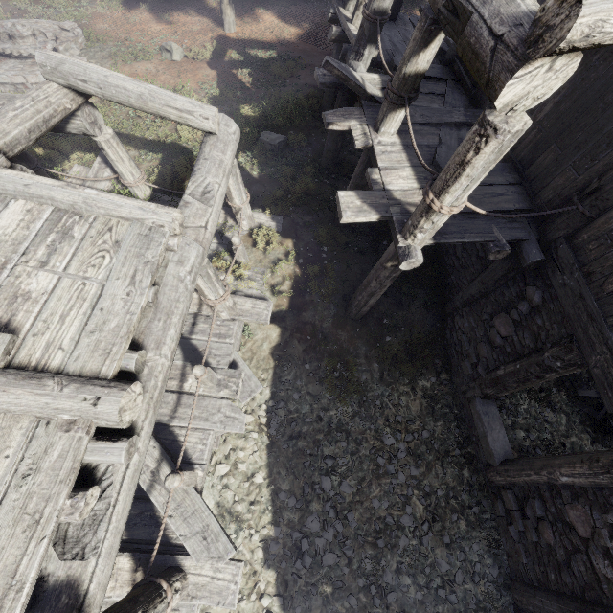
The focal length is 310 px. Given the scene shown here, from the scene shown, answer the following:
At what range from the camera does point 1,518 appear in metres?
2.27

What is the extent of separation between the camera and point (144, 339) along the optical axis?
3357mm

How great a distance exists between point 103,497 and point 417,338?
6.17m

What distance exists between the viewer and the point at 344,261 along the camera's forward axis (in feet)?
23.5

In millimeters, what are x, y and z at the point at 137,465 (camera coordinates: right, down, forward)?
(-1653, 1550, 2996)

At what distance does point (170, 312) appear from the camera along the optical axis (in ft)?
12.0

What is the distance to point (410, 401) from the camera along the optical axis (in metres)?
6.93

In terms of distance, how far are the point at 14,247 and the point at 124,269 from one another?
3.56ft

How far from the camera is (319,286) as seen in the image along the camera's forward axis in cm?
684

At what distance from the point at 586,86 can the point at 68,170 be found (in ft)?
35.1

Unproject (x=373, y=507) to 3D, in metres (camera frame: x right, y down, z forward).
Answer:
(1.31, 3.96, 6.05)

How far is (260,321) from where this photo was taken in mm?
6211

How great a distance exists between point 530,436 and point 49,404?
8648 millimetres

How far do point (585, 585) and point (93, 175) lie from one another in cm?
1156

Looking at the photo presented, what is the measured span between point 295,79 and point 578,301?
11.6 m

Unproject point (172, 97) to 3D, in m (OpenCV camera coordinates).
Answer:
(-2.09, -3.27, 4.79)

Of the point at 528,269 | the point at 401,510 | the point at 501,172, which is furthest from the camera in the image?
the point at 401,510

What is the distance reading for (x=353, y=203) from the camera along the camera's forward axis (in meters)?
4.62

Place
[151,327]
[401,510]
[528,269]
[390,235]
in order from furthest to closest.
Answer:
1. [390,235]
2. [401,510]
3. [528,269]
4. [151,327]

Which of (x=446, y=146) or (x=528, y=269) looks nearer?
(x=528, y=269)

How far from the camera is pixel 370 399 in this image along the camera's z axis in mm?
6758

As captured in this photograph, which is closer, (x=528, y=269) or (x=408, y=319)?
(x=528, y=269)

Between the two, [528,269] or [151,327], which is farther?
[528,269]
